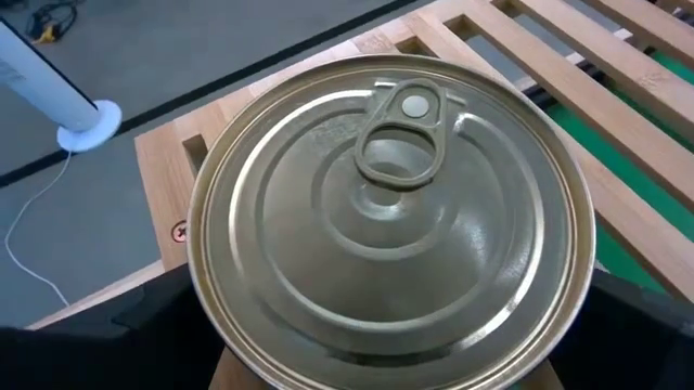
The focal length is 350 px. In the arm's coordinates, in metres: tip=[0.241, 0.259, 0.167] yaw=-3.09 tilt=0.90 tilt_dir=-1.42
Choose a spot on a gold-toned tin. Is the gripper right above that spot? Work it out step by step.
Gold-toned tin: pixel (390, 218)
Where the gripper would land: (382, 259)
Gap right in the picture ≈ 0.004 m
Gap up in the picture ≈ -0.002 m
Picture right, in the arm's axes = (cos(yaw), sin(yaw)) = (cos(-3.09), sin(-3.09)) = (-0.999, -0.052)
Picture up, in the arm's axes = (-sin(yaw), cos(yaw)) = (0.052, -0.999)
Move = gap right * picture right + gap up * picture up = 0.004 * (-0.999, -0.052) + (-0.002) * (0.052, -0.999) = (-0.004, 0.002) m
New position = tip + move = (0.241, 0.259) + (-0.004, 0.002) = (0.237, 0.261) m
Distance to move = sqrt((-0.004)^2 + 0.002^2) = 0.004 m
Lined up (within 0.02 m)? 0.004 < 0.02, so yes
